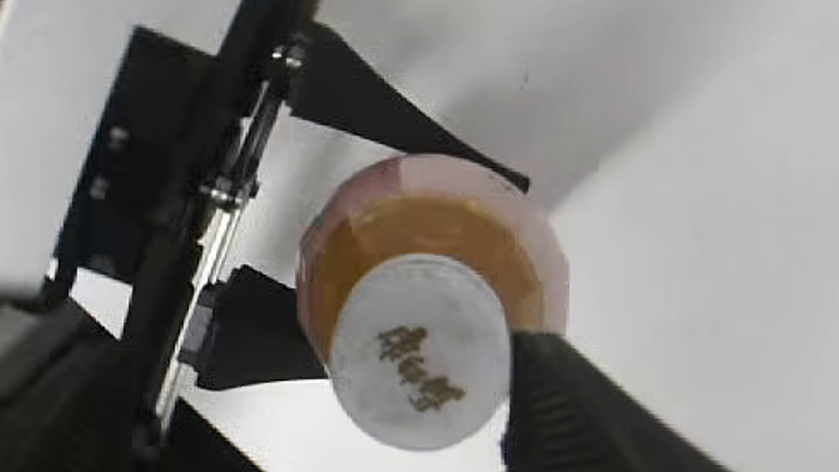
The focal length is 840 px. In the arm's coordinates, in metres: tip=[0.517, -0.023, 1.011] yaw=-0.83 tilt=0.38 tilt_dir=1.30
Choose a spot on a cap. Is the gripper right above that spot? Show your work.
Cap: pixel (422, 352)
Going straight down, the gripper lands at: (334, 375)
Gap right in the picture ≈ 0.015 m
Gap up in the picture ≈ 0.004 m
Picture right, in the arm's axes = (cos(yaw), sin(yaw)) = (cos(-0.83), sin(-0.83)) = (0.675, -0.738)
Picture up, in the arm's axes = (-sin(yaw), cos(yaw)) = (0.738, 0.675)
Move = gap right × picture right + gap up × picture up = 0.015 × (0.675, -0.738) + 0.004 × (0.738, 0.675) = (0.013, -0.008) m
New position = tip + move = (0.517, -0.023) + (0.013, -0.008) = (0.530, -0.031) m
Length of the move = √(0.013² + (-0.008)²) = 0.015 m
Lined up (within 0.02 m)? 0.015 < 0.02, so yes
